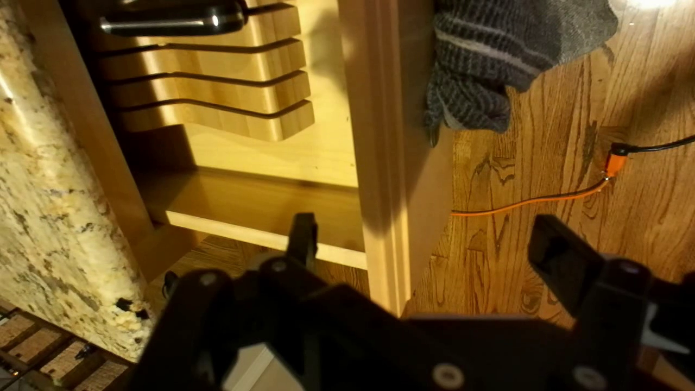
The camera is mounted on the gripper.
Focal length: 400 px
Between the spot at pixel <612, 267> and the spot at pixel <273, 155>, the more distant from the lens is the spot at pixel <273, 155>.
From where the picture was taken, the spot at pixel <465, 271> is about 1305 mm away.
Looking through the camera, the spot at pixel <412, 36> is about 185 mm away.
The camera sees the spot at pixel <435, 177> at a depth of 260 mm.
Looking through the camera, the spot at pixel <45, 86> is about 230 mm away.
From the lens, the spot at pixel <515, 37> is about 200 mm away.
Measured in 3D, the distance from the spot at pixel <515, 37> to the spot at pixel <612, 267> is 134 mm.
